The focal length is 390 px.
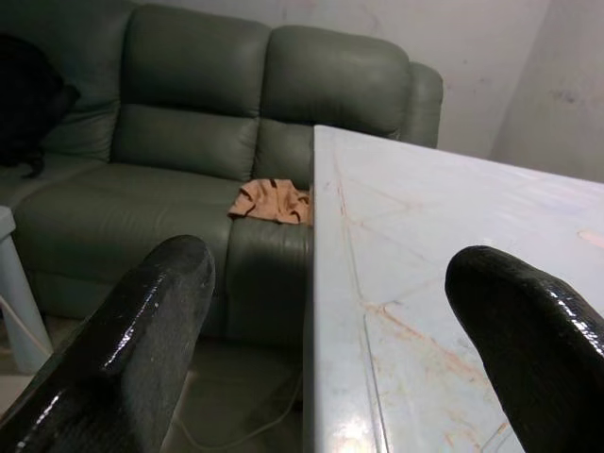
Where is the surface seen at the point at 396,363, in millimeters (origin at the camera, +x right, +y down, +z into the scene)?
(57, 87, 244)

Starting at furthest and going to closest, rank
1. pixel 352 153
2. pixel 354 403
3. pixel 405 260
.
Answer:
pixel 352 153, pixel 405 260, pixel 354 403

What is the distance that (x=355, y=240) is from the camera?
389 millimetres

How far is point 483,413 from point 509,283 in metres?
0.182

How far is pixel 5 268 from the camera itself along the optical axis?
81.2cm

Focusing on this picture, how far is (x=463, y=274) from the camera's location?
9.7cm

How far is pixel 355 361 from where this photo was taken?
0.239m

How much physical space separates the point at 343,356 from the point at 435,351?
0.219 ft

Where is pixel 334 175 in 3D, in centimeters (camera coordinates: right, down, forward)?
(4.0, -7.5, 56.6)

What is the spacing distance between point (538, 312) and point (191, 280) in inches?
2.74

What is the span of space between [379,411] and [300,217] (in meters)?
0.838

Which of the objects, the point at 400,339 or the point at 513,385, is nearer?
the point at 513,385

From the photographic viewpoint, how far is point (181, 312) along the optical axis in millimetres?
80

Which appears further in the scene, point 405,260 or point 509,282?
point 405,260

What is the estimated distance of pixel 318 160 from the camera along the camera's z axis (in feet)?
2.024

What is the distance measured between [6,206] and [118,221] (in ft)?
0.786

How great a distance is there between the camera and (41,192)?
0.928 meters

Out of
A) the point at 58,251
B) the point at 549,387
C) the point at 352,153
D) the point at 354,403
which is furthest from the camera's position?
the point at 58,251

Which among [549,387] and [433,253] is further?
[433,253]

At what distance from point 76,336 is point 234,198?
41.78 inches

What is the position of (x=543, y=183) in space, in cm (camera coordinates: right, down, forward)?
(48.4, -8.9, 79.1)

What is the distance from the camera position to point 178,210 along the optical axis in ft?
3.183

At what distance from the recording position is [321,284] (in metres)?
0.308
